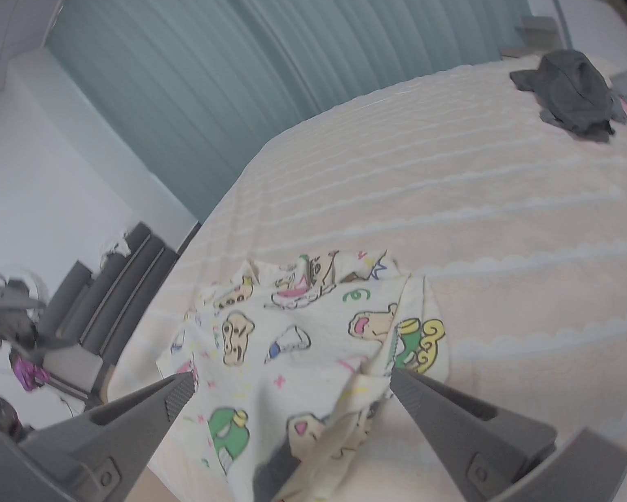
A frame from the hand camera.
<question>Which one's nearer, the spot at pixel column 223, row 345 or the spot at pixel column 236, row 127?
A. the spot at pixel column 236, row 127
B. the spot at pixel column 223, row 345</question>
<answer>B.</answer>
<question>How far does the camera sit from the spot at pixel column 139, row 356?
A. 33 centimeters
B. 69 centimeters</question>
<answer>A.</answer>
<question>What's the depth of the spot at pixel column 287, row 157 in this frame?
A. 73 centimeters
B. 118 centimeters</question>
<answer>A.</answer>
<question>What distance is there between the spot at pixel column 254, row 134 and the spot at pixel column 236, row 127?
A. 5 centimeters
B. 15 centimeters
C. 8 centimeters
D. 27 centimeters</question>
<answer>B.</answer>
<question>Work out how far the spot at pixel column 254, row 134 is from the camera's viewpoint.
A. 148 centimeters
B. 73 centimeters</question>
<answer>A.</answer>
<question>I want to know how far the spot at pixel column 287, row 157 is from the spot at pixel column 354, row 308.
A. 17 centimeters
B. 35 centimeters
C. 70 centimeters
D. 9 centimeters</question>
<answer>C.</answer>
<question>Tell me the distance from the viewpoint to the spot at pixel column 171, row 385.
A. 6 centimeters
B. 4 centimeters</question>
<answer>A.</answer>
